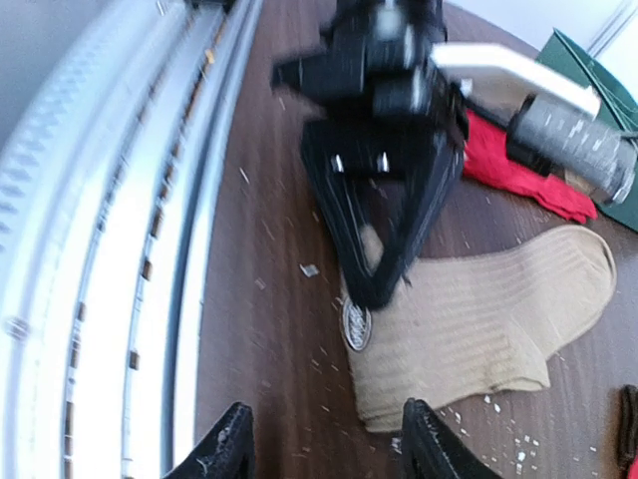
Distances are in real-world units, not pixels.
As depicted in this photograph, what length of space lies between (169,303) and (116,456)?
76mm

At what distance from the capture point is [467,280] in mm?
196

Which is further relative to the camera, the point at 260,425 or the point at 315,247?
the point at 315,247

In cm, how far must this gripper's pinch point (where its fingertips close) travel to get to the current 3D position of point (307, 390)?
5.4

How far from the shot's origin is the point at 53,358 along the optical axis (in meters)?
0.112

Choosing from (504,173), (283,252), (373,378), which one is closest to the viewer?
(373,378)

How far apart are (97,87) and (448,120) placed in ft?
0.724

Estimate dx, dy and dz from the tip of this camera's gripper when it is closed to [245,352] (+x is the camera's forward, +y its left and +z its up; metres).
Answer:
(0.052, 0.037, 0.003)

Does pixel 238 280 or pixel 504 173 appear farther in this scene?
pixel 504 173

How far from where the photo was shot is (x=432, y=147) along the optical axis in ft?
0.391

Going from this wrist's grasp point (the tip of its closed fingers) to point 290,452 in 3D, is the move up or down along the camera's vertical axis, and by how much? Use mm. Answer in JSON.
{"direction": "down", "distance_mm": 40}

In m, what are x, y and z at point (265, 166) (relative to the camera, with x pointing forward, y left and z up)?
(0.193, 0.034, 0.041)

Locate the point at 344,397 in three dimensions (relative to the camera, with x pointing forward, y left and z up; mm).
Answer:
(146, -10, -75)

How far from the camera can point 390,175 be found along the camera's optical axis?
0.459 feet

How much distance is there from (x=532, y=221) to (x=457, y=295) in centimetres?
12.2

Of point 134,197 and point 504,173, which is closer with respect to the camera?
point 134,197

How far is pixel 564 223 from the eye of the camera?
26.3 centimetres

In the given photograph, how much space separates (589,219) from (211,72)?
0.385 meters

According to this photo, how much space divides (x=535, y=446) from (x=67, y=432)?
257 millimetres

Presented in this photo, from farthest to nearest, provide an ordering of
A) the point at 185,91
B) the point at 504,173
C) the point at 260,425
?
1. the point at 504,173
2. the point at 185,91
3. the point at 260,425

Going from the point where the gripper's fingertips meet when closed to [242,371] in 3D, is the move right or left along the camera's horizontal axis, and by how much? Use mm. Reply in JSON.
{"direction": "left", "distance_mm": 37}

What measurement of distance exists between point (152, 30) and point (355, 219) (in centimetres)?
23.8

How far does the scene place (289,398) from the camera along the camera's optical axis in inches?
5.50

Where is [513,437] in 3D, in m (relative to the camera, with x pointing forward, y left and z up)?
(0.157, -0.114, -0.120)

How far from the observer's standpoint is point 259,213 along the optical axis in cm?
17.8

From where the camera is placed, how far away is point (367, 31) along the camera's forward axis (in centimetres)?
12.6

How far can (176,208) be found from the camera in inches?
6.49
